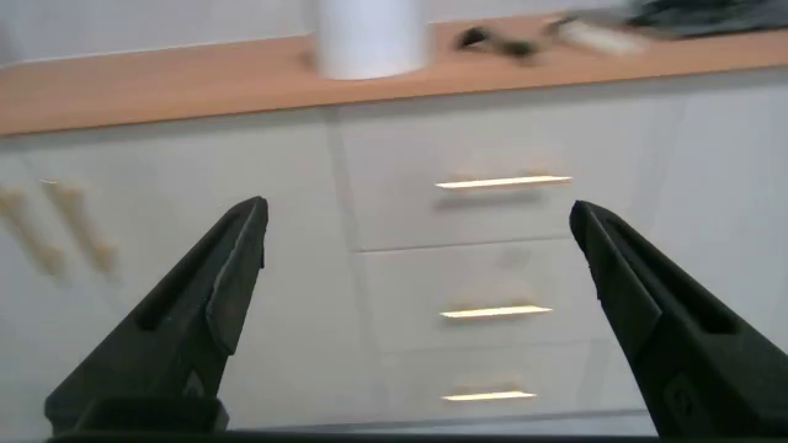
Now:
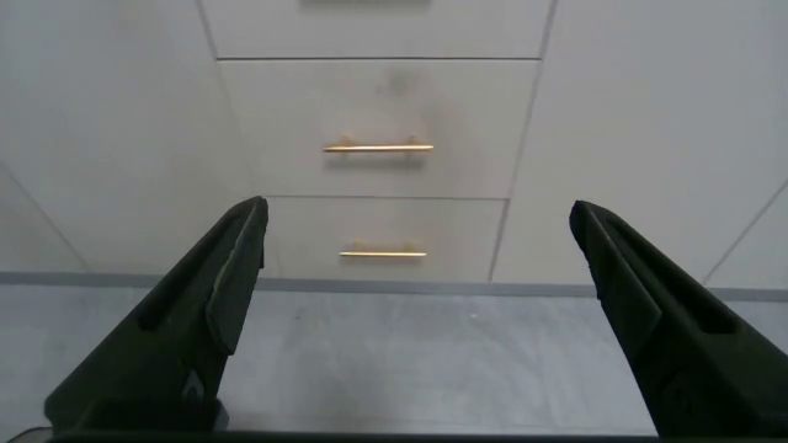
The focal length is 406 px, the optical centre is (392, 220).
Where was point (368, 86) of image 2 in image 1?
[477, 274]
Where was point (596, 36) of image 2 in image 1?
[666, 225]
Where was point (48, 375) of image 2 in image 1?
out of view
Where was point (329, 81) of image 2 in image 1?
[444, 273]
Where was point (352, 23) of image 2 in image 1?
[470, 233]
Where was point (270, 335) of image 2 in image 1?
out of view
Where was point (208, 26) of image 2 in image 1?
[349, 243]
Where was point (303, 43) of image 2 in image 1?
[427, 249]
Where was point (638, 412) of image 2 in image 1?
out of view
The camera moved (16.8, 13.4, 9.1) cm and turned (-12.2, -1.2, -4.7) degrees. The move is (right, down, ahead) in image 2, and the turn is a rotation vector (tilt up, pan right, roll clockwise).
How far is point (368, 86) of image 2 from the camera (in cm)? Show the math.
Match in image 1: (477, 274)
Lens distortion: small
Corrected for the turn = (477, 274) rotated by (12.2, 1.2, 4.7) degrees = (484, 194)
Disparity in x = 484 - 368 = 116 px
Pixels from centre = 484 - 392 = 92 px
Depth = (focal length * move right - pixels from centre * move ahead) / disparity = (406 * 16.8 - 92 * 9.1) / 116 = (6820.8 - 837.2) / 116 = 5983.6 / 116 = 51.6 cm
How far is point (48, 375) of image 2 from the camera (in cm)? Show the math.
Match in image 1: out of view, so can't triangulate
Estimated depth ~ 74.4 cm
